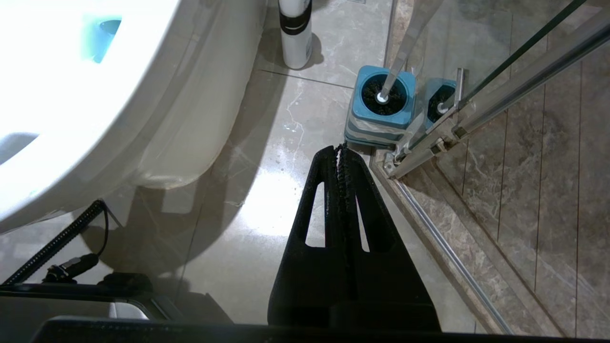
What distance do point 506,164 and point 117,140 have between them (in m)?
0.694

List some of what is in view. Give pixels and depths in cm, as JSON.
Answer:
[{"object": "toilet brush", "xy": [402, 48], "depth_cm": 38.8}]

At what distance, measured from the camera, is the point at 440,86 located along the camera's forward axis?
40.4 cm

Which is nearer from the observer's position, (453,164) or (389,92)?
(389,92)

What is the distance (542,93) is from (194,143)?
0.757m

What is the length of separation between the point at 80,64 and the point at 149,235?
13.37 inches

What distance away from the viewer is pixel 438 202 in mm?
589

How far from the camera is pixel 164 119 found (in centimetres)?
36.7

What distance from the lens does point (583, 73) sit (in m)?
0.688

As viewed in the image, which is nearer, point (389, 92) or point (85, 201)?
point (85, 201)

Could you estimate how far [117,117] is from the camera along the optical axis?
272 mm

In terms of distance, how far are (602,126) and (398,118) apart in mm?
531

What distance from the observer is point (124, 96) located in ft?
0.898

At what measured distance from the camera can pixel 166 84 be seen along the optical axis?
318 millimetres

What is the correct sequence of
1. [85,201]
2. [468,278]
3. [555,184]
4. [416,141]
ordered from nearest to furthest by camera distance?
[85,201] → [416,141] → [468,278] → [555,184]

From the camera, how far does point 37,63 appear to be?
438 mm

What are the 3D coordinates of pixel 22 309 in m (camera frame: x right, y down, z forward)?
(-0.338, 0.167, 0.375)

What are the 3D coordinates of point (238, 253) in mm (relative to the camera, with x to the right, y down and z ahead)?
(-128, 164, 625)
